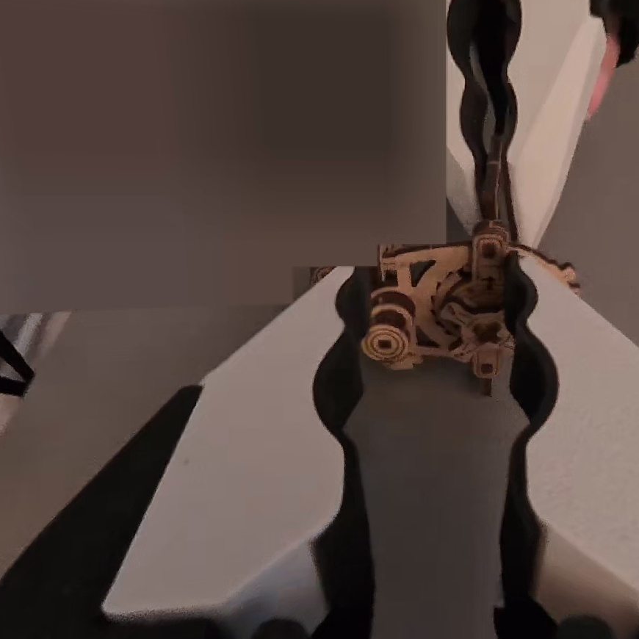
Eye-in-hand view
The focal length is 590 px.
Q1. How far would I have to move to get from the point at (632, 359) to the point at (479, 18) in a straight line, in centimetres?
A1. It's about 13.7 cm.

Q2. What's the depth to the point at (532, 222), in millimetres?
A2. Roughly 150 mm from the viewpoint.

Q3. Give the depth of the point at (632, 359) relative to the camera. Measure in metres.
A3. It's about 0.089 m away.

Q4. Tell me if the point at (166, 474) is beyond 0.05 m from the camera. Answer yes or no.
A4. yes

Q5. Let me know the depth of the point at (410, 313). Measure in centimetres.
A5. 15.2 cm.

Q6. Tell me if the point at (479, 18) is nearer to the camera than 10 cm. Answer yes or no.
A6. no

